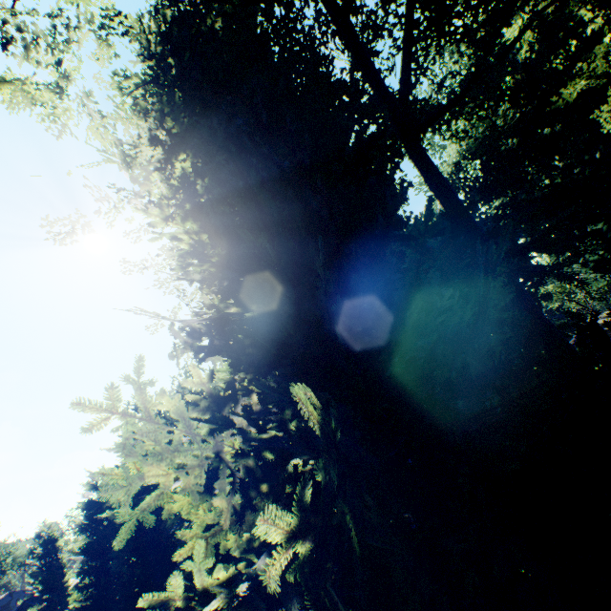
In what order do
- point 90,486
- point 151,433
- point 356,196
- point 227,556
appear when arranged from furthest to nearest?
point 90,486 > point 227,556 > point 356,196 > point 151,433

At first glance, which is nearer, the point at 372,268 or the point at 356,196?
the point at 356,196

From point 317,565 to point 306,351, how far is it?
12.0 ft

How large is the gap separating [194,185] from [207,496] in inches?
371

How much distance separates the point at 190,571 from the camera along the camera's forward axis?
19469 mm

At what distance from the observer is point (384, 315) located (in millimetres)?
7117

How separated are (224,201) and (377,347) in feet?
15.4

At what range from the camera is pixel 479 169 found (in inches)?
959

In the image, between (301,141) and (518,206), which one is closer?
(301,141)

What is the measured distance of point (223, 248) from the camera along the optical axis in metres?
6.88

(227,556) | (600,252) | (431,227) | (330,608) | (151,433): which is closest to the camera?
(330,608)

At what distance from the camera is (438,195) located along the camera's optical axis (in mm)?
6160

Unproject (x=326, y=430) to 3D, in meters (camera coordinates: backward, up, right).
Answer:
(-2.69, -1.10, 0.18)

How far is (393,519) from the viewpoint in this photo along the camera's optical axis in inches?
129

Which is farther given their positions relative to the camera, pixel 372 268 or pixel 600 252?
pixel 600 252

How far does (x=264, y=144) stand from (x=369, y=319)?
15.2 ft

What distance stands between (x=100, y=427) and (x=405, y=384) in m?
4.49

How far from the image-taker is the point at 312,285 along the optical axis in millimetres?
5871

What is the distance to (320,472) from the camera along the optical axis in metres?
2.67

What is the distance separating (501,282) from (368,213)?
3890 mm

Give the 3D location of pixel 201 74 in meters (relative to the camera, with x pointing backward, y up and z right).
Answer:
(-10.27, 7.75, -3.48)

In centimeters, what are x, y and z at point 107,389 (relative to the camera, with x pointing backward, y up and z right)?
(-448, -123, -291)

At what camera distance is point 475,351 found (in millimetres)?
3199
